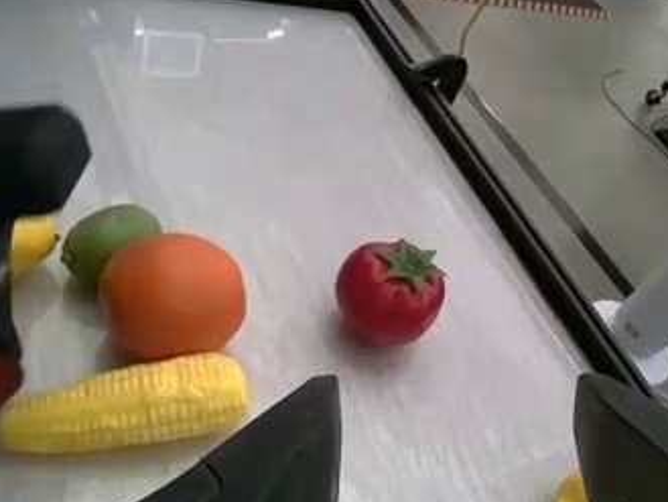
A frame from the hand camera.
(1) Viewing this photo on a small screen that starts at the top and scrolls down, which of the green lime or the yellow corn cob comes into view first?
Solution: the green lime
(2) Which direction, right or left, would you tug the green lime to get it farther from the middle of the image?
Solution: left
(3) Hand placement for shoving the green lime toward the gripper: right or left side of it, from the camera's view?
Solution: left
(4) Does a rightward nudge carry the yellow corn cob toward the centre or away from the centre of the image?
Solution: toward the centre
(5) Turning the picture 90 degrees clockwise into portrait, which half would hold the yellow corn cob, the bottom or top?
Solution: top
